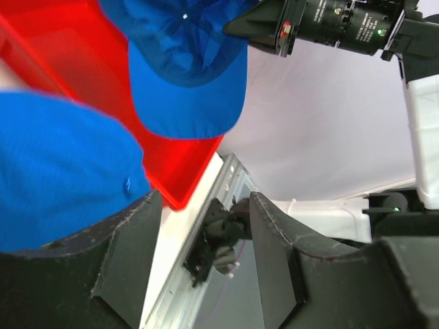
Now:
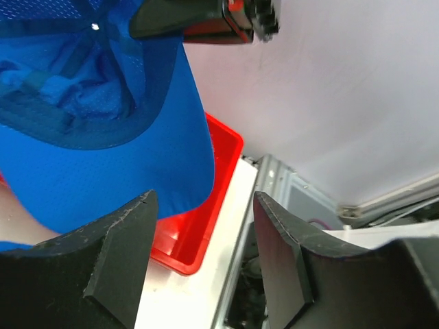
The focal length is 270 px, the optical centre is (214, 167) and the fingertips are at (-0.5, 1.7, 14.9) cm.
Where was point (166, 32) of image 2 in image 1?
[242, 36]
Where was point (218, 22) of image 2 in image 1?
[271, 39]
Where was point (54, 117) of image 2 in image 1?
[160, 58]
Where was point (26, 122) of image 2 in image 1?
[148, 54]
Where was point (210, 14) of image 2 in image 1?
[270, 35]
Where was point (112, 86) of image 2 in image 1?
[188, 55]
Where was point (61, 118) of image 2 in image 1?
[163, 60]
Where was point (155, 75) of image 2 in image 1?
[224, 55]
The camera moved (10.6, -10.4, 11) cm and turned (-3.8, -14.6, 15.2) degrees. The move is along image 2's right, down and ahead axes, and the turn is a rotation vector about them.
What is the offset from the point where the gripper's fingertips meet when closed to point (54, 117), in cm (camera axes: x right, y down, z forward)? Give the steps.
In image 1: (160, 58)
Lens distortion: small
Corrected for the turn = (160, 58) rotated by (3.8, 14.6, -15.2) degrees = (199, 50)
Shift in x = 199 - 54 = 145 px
Pixels from centre = 199 - 214 = -15 px
Depth = (focal length * move right - pixels from centre * move ahead) / shift = (270 * 10.6 - (-15) * 11) / 145 = (2862 - (-165)) / 145 = 3027 / 145 = 20.9 cm
Right of the camera ≈ -12.6 cm
Down from the camera ≈ -3.9 cm
Offset = (right, down, depth) - fingertips = (-12.6, -3.9, 20.9) - (-0.5, 1.7, 14.9) = (-12.1, -5.6, 6.0) cm
Between the fingers? no
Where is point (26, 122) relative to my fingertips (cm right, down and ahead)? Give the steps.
In image 1: (148, 54)
Lens distortion: small
Corrected for the turn = (148, 54) rotated by (3.8, 14.6, -15.2) degrees = (187, 50)
Shift in x = 187 - 26 = 161 px
Pixels from centre = 187 - 214 = -27 px
Depth = (focal length * move right - pixels from centre * move ahead) / shift = (270 * 10.6 - (-27) * 11) / 161 = (2862 - (-297)) / 161 = 3159 / 161 = 19.6 cm
Right of the camera ≈ -13.8 cm
Down from the camera ≈ -3.3 cm
Offset = (right, down, depth) - fingertips = (-13.8, -3.3, 19.6) - (-0.5, 1.7, 14.9) = (-13.3, -5.0, 4.7) cm
Between the fingers? no
